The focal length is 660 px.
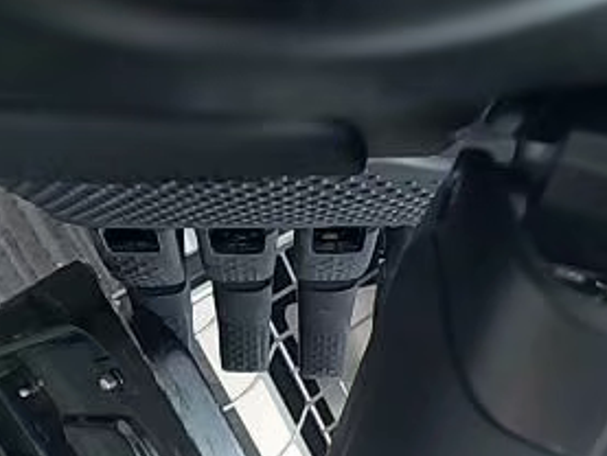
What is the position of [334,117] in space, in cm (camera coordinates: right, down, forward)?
(0.3, -0.9, 6.1)

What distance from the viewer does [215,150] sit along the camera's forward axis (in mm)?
66

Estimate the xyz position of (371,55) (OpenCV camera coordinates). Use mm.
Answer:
(5, -13, 55)

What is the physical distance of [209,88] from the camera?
0.06 metres

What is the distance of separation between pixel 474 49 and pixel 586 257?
0.067ft

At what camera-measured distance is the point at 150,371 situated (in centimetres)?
18.1

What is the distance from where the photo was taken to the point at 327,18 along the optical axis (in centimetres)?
5.4

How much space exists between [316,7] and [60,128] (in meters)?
0.03

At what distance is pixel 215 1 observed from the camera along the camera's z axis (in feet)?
0.18

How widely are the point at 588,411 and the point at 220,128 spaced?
0.135ft

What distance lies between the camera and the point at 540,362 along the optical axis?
57 millimetres

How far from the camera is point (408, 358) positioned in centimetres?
6.6

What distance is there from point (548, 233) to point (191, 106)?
0.03m

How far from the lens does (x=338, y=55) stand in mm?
55

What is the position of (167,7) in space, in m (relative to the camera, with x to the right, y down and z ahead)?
(-0.010, -0.016, 0.054)

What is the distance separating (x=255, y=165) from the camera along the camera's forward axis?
6.9cm
